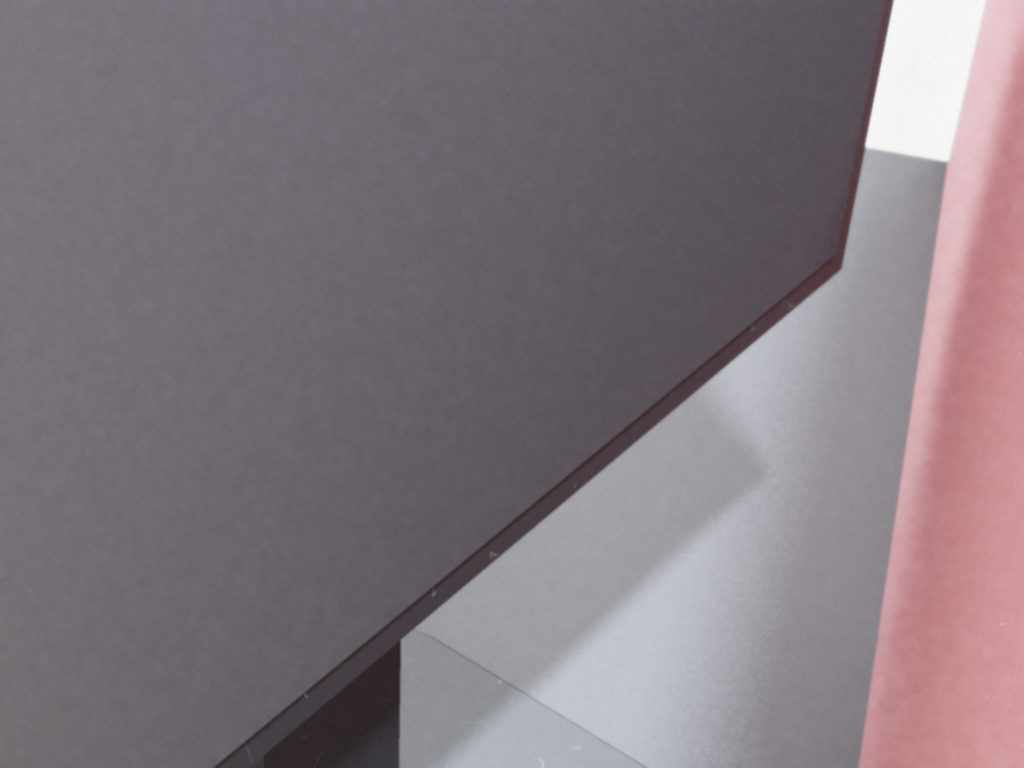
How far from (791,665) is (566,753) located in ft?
0.333

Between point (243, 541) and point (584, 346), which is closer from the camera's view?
point (243, 541)

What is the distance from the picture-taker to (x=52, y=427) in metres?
0.308

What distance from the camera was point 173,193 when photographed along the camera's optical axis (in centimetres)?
30.9

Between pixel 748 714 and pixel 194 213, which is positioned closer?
pixel 194 213

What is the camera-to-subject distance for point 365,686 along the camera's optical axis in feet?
1.536

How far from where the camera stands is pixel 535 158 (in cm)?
40.7

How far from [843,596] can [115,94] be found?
434 millimetres

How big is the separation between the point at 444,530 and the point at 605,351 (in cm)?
7.4

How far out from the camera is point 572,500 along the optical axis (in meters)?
0.689

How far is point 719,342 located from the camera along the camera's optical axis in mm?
547

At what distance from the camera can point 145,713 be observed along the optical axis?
36.9 cm

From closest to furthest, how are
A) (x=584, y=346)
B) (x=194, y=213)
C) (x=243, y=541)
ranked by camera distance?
(x=194, y=213), (x=243, y=541), (x=584, y=346)

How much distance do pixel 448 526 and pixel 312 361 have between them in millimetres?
96

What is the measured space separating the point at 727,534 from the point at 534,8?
34.0 centimetres

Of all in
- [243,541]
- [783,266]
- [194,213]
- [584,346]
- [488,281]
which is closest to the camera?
[194,213]

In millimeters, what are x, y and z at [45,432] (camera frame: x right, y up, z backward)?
(-85, -9, -307)

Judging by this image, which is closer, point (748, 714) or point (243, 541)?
point (243, 541)

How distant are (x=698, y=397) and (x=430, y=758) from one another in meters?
0.247

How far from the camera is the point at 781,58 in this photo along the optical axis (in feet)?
1.632

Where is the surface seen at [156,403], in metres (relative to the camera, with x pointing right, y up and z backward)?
(-0.070, -0.004, -0.329)

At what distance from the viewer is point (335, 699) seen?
457 millimetres

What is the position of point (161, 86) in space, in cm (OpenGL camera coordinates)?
(-6.1, 5.2, -29.5)
